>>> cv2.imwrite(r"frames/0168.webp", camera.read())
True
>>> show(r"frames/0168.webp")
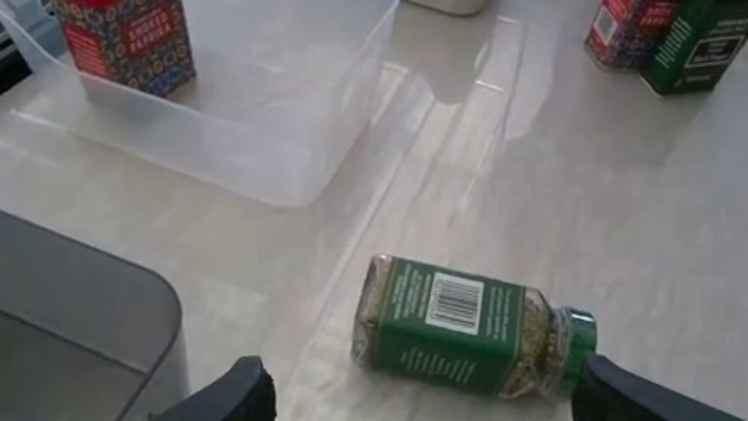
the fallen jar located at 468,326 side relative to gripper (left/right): right
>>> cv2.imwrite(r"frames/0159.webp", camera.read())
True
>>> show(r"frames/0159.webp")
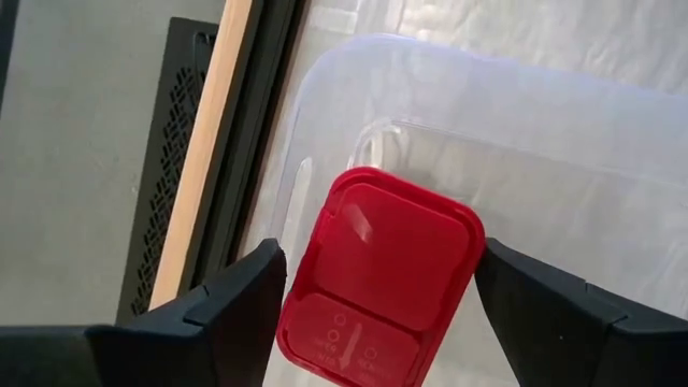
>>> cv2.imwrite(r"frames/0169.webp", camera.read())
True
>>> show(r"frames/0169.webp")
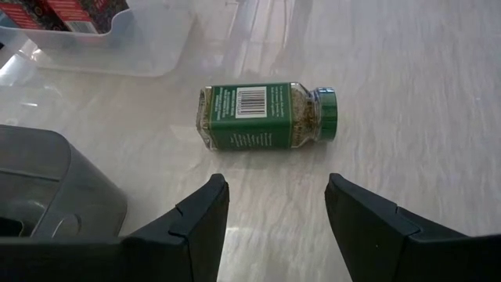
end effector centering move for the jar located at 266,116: 0.0 cm left, 1.0 cm up
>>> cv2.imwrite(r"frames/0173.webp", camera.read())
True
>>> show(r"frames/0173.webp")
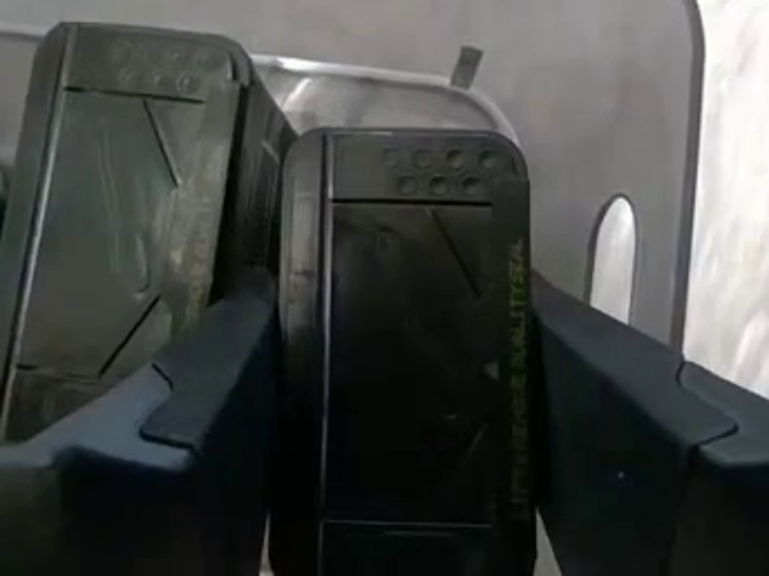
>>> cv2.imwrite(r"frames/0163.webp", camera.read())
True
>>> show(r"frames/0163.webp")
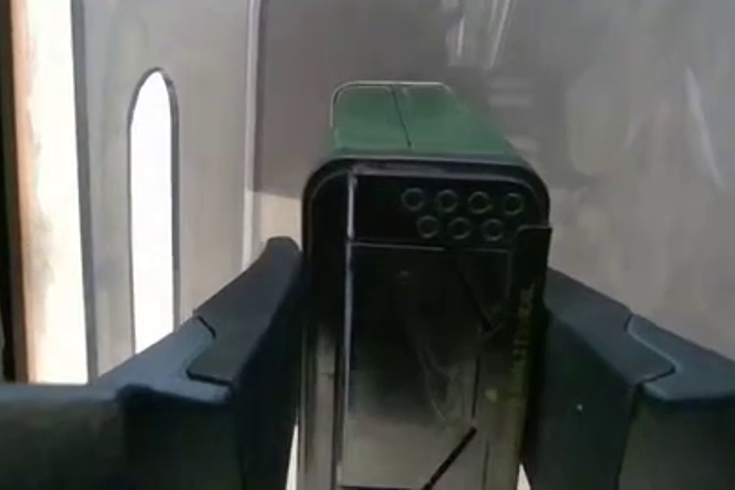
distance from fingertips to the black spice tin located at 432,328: 3.1 cm
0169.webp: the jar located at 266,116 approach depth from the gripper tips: 8.8 cm
